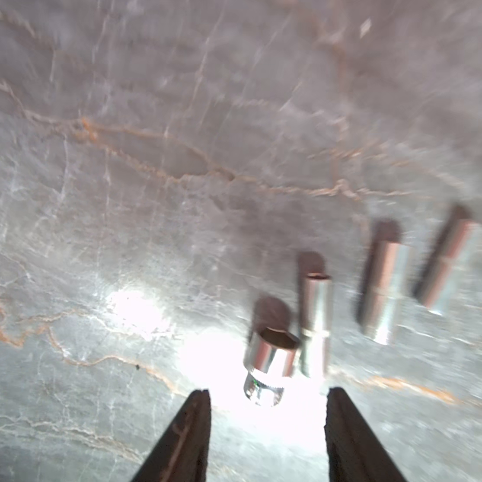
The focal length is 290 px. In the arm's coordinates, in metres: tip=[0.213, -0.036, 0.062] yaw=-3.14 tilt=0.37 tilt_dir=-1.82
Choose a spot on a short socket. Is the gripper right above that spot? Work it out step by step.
Short socket: pixel (270, 367)
Where the gripper would land: (257, 334)
Error right in the image ~ 0.005 m
Error up in the image ~ -0.011 m
Image right, in the arm's axes = (cos(yaw), sin(yaw)) = (cos(-3.14), sin(-3.14)) = (-1.000, -0.002)
Image up, in the arm's axes = (-sin(yaw), cos(yaw)) = (0.002, -1.000)
Move = error right * image right + error up * image up = 0.005 * (-1.000, -0.002) + (-0.011) * (0.002, -1.000) = (-0.005, 0.011) m
New position = tip + move = (0.213, -0.036) + (-0.005, 0.011) = (0.208, -0.025) m
Length of the move = sqrt((-0.005)**2 + 0.011**2) = 0.012 m
Lined up (within 0.02 m)? 0.012 < 0.02, so yes
